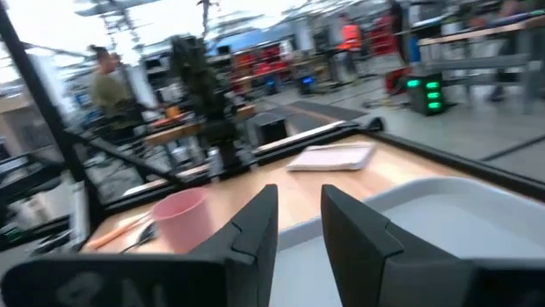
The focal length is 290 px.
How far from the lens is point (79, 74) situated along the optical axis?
3.614 m

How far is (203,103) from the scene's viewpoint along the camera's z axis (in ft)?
2.129

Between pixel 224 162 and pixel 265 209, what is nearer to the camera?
pixel 265 209

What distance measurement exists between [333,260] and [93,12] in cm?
461.7

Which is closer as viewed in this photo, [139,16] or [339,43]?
[139,16]

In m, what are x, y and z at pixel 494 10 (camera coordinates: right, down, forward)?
(2.147, -1.385, 2.717)

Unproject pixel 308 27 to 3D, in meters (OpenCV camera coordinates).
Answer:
(0.647, -2.278, 5.132)

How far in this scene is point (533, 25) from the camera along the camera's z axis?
2.224 meters

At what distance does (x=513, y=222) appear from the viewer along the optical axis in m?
0.326

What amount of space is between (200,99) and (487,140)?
2.765 m

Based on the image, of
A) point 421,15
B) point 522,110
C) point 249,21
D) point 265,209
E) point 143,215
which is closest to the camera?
point 265,209

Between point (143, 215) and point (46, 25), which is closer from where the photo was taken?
point (143, 215)

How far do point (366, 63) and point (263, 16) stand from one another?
6.648ft

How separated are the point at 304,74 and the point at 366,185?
5.107m

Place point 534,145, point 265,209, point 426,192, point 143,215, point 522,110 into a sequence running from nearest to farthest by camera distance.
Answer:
1. point 265,209
2. point 426,192
3. point 143,215
4. point 534,145
5. point 522,110

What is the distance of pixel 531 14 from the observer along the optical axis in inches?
95.66

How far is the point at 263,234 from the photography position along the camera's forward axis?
0.070 m

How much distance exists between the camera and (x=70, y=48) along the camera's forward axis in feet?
12.080

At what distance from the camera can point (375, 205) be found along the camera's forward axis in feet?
1.367

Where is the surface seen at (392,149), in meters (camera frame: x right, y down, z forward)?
(0.266, -0.010, 0.628)

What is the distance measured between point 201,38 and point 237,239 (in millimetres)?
555

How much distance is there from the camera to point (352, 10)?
496.4cm

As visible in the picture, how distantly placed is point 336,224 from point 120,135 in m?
2.748
